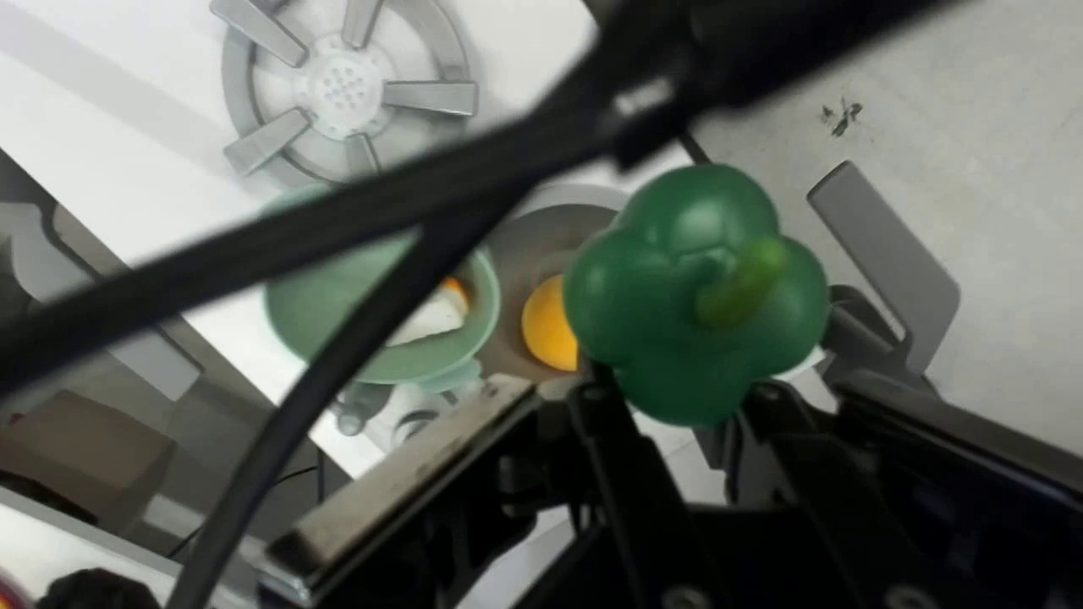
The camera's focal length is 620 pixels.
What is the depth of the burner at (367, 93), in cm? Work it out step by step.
Actual span ≈ 13.6 cm
Edges: (225, 93), (476, 93)
Span in the image = 476 − 225 = 251 px
Depth = focal length × actual span / span in the image = 620 × 13.6 / 251 = 33.6 cm
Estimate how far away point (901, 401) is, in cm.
12.1
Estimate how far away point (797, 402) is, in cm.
12.5
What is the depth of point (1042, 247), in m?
1.335
